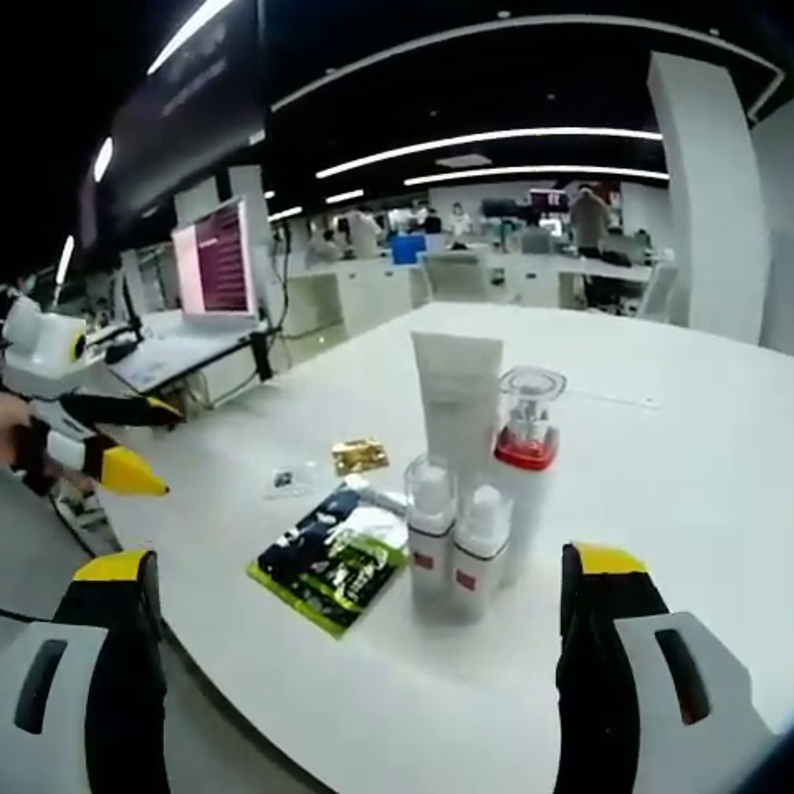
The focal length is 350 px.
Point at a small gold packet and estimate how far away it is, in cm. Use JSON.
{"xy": [358, 455], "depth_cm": 43.9}
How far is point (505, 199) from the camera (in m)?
4.351
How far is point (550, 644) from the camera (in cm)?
17.6
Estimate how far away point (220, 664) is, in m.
0.197
